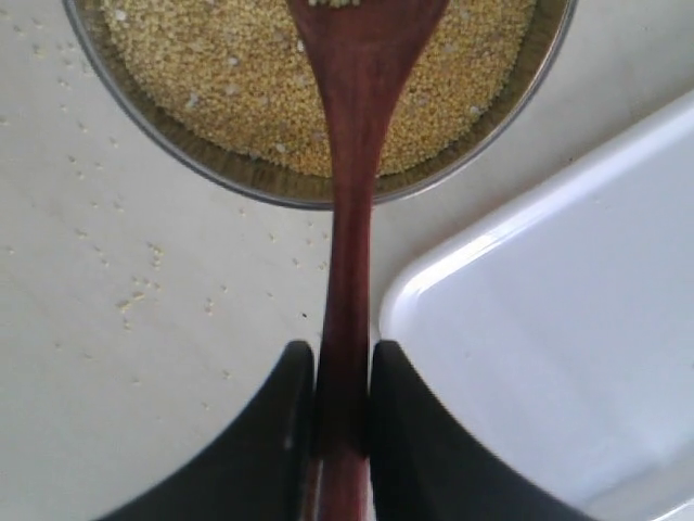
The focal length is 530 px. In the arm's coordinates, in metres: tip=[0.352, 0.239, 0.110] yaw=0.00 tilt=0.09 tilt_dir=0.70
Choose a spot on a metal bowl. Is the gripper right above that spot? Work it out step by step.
Metal bowl: at (258, 179)
Where the gripper would land: (341, 379)
Error right in the picture: about -0.022 m
Error up in the picture: about 0.034 m
Picture right, in the arm's axes = (cos(yaw), sin(yaw)) = (cos(0.00), sin(0.00)) = (1.000, 0.000)
Picture up, in the arm's axes = (-sin(yaw), cos(yaw)) = (0.000, 1.000)
Move = error right * picture right + error up * picture up = -0.022 * (1.000, 0.000) + 0.034 * (0.000, 1.000) = (-0.022, 0.034) m
Goal = tip + move = (0.352, 0.239) + (-0.022, 0.034) = (0.330, 0.273) m
Distance to move = sqrt((-0.022)^2 + 0.034^2) = 0.040 m
Lined up (within 0.02 m)? 0.040 >= 0.02, so no
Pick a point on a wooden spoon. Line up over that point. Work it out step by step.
Wooden spoon: at (364, 48)
Where the gripper would land: (341, 379)
Error right in the picture: about 0.004 m
Error up in the picture: about 0.070 m
Picture right, in the arm's axes = (cos(yaw), sin(yaw)) = (cos(0.00), sin(0.00)) = (1.000, 0.000)
Picture up, in the arm's axes = (-sin(yaw), cos(yaw)) = (0.000, 1.000)
Move = error right * picture right + error up * picture up = 0.004 * (1.000, 0.000) + 0.070 * (0.000, 1.000) = (0.004, 0.070) m
Goal = tip + move = (0.352, 0.239) + (0.004, 0.070) = (0.356, 0.309) m
Distance to move = sqrt(0.004^2 + 0.070^2) = 0.070 m
Lined up to begin with (within 0.02 m)? 0.070 >= 0.02, so no
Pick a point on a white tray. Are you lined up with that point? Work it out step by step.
White tray: at (545, 322)
Where the gripper would land: (341, 379)
Error right in the picture: about 0.107 m
Error up in the picture: about -0.044 m (measured parallel to the ground, though from here the point appears above the landing spot)
Picture right, in the arm's axes = (cos(yaw), sin(yaw)) = (cos(0.00), sin(0.00)) = (1.000, 0.000)
Picture up, in the arm's axes = (-sin(yaw), cos(yaw)) = (0.000, 1.000)
Move = error right * picture right + error up * picture up = 0.107 * (1.000, 0.000) + (-0.044) * (0.000, 1.000) = (0.107, -0.044) m
Goal = tip + move = (0.352, 0.239) + (0.107, -0.044) = (0.459, 0.195) m
Distance to move = sqrt(0.107^2 + (-0.044)^2) = 0.116 m
Lined up (within 0.02 m)? 0.116 >= 0.02, so no
